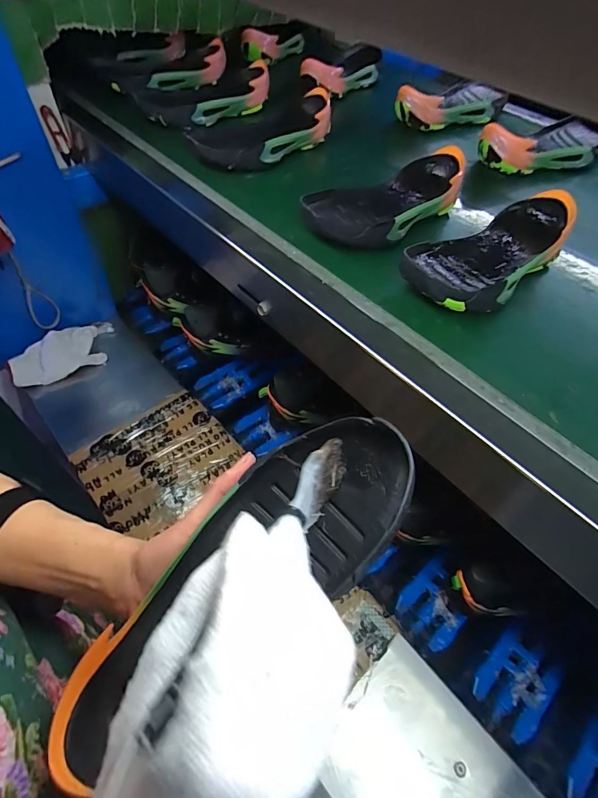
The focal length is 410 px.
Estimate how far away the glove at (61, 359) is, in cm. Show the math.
Edge pixels: (9, 371), (114, 330)
Real span ≈ 22.8 cm
Apparent span = √((114 - 9)² + (371 - 330)²) = 113 px
Depth = focal length · real span / apparent span = 410 · 22.8 / 113 = 82.7 cm
